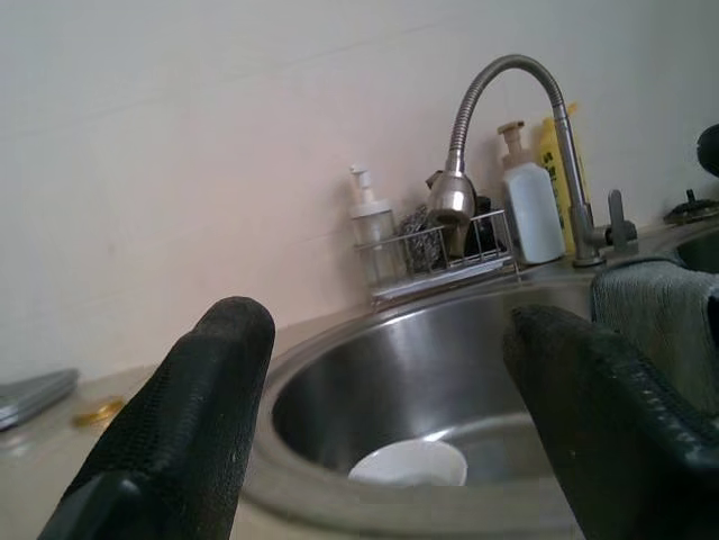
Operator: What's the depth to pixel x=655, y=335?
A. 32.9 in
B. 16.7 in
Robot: B. 16.7 in
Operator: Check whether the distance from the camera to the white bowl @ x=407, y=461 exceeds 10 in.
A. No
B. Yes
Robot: B. Yes
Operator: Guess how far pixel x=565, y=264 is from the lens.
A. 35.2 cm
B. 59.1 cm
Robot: B. 59.1 cm
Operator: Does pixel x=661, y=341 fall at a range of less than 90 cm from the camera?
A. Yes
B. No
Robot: A. Yes
